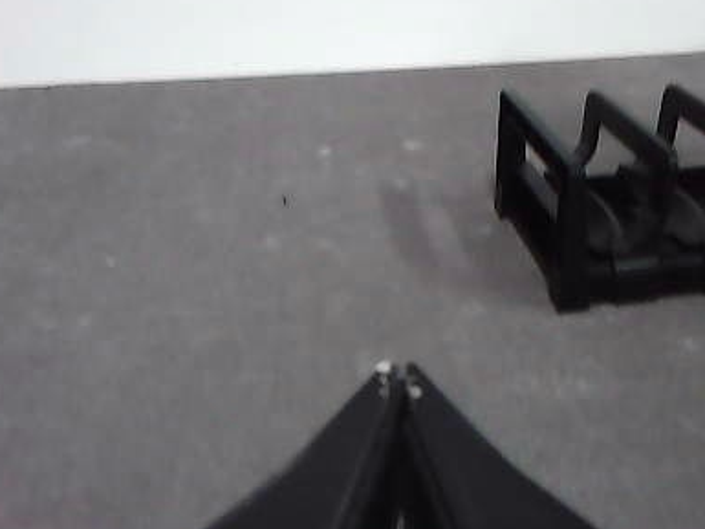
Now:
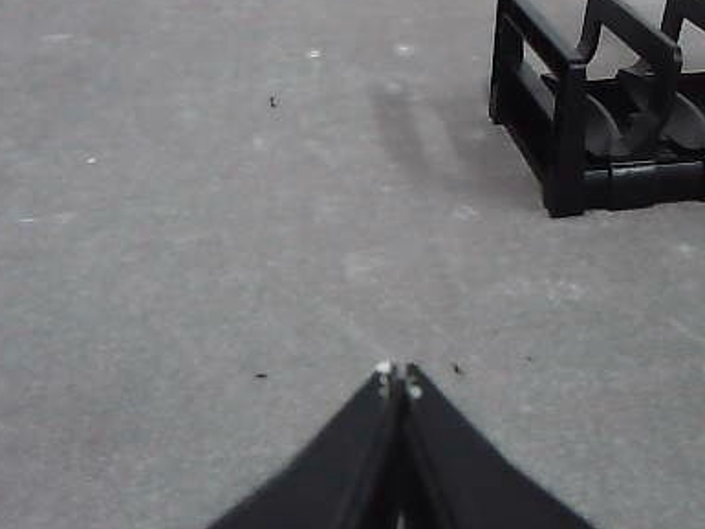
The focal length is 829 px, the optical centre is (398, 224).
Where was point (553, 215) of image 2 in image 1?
[559, 310]
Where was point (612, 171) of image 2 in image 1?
[615, 266]
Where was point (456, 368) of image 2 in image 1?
hidden
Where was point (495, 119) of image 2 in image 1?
[500, 215]
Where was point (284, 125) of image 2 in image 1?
[296, 223]
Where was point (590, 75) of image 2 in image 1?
[591, 173]
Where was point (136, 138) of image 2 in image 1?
[153, 239]
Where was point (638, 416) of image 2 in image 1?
[648, 517]
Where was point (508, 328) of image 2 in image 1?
[517, 427]
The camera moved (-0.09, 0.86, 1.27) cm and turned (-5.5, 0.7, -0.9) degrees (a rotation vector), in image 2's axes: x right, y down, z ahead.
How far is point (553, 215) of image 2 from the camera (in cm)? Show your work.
In image 1: (559, 310)
Lens distortion: small
With the camera's turn undone = (559, 310) rotated by (5.5, -0.7, 0.9) degrees = (547, 232)
Shift in y = 232 - 215 = 17 px
Pixels from centre = 232 - 224 = 8 px
Depth = (focal length * move down - pixels from centre * move ahead) / shift = (829 * 0.86 - 8 * 1.27) / 17 = (712.94 - 10.16) / 17 = 702.78 / 17 = 41.3 cm
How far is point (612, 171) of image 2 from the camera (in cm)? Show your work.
In image 1: (615, 266)
Lens distortion: small
With the camera's turn undone = (615, 266) rotated by (5.5, -0.7, 0.9) degrees = (604, 190)
Shift in y = 190 - 171 = 19 px
Pixels from centre = 190 - 224 = -34 px
Depth = (focal length * move down - pixels from centre * move ahead) / shift = (829 * 0.86 - (-34) * 1.27) / 19 = (712.94 - (-43.18)) / 19 = 756.12 / 19 = 39.8 cm
